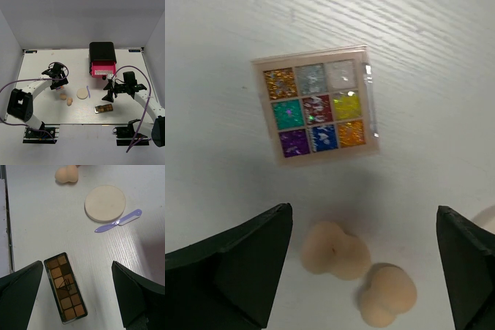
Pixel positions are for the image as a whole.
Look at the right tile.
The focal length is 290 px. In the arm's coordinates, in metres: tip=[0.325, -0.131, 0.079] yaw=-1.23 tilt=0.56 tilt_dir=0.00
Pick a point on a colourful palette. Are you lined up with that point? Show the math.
Colourful palette: pixel (319, 106)
Spot straight below the gripper: (348, 169)
Offset right in the image: about -0.018 m
Offset up in the image: about 0.046 m
Image right, in the arm's axes = (cos(yaw), sin(yaw)) = (cos(-1.23), sin(-1.23)) = (0.334, -0.942)
Image up, in the arm's axes = (-sin(yaw), cos(yaw)) = (0.942, 0.334)
Move = offset right * image right + offset up * image up = -0.018 * (0.334, -0.942) + 0.046 * (0.942, 0.334) = (0.037, 0.032) m
New position = tip + move = (0.325, -0.131) + (0.037, 0.032) = (0.362, -0.099) m
Distance to move = sqrt(0.037^2 + 0.032^2) = 0.049 m
Lined up (within 0.02 m)? 0.049 >= 0.02, so no
